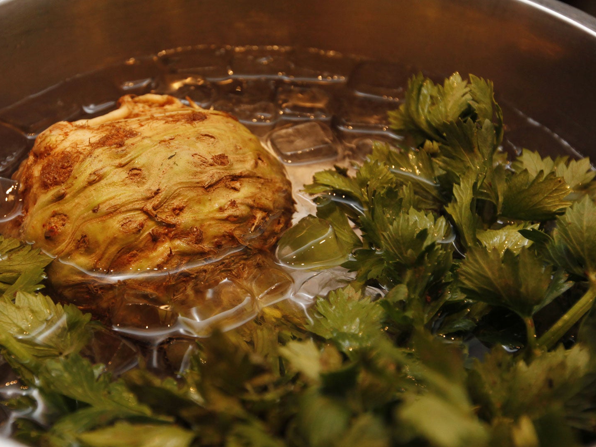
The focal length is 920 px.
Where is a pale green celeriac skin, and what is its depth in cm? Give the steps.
Pixel: (148, 189)
Edge pixels: (21, 199), (285, 179)
Span in pixels = √((285 - 21)² + (199 - 179)²) = 265 px
Physical span ≈ 11.7 cm
Distance from the camera = focal length × physical span / span in pixels = 920 × 11.7 / 265 = 40.6 cm
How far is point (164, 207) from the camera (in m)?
0.402
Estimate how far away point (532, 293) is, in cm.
34.4
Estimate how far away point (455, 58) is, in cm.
52.8
